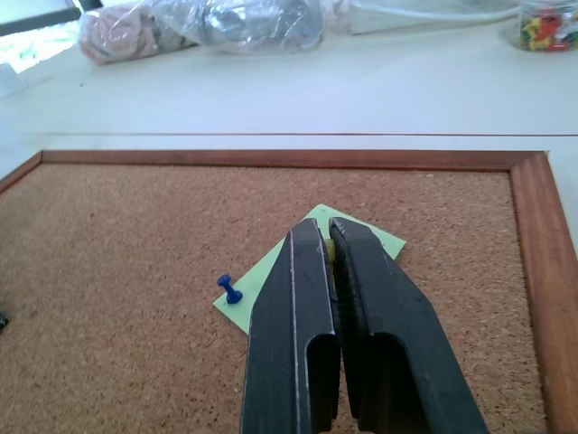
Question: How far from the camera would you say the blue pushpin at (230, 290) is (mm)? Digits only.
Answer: 157

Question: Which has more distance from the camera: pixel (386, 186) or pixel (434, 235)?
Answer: pixel (386, 186)

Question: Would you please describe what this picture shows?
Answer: A dark two-fingered gripper reaches over a framed cork board, where a pale green square of paper lies with a blue pushpin at one corner, and plastic-wrapped items and a clear jar sit in the background.

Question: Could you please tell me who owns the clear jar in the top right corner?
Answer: Sorry, I can't tell from the photo.

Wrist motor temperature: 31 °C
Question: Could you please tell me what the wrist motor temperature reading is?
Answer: The wrist motor temperature reads 31 °C.

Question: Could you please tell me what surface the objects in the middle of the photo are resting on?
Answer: They are resting on a cork board with a reddish-brown frame, which lies on a white surface.

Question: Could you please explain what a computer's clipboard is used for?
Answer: A clipboard temporarily holds copied or cut data so that it can be pasted elsewhere.

